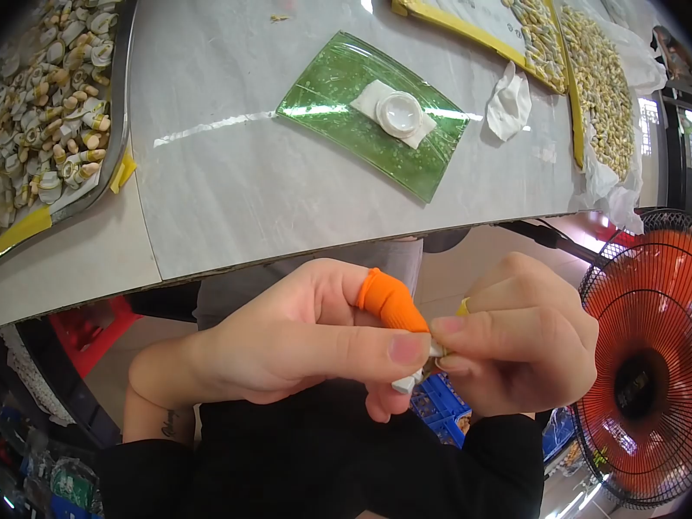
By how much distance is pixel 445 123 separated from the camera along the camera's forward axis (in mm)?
144

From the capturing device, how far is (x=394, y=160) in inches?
5.73

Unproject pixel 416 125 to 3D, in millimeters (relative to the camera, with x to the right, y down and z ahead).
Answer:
(41, -77, 136)

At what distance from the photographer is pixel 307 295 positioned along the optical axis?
120mm

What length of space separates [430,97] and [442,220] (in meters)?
0.083

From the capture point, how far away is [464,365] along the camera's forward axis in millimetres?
78

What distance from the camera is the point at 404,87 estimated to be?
0.130 meters

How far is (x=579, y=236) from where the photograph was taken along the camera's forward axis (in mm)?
1485

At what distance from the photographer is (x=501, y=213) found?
0.608 ft

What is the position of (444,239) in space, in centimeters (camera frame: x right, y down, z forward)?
(41.5, -8.5, 107.0)

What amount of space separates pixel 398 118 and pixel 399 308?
10.4 centimetres

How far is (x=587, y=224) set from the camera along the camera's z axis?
1.512 meters

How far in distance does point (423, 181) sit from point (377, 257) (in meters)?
0.182

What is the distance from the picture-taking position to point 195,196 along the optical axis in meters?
0.125

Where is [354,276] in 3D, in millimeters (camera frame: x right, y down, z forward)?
(4, 8, 123)
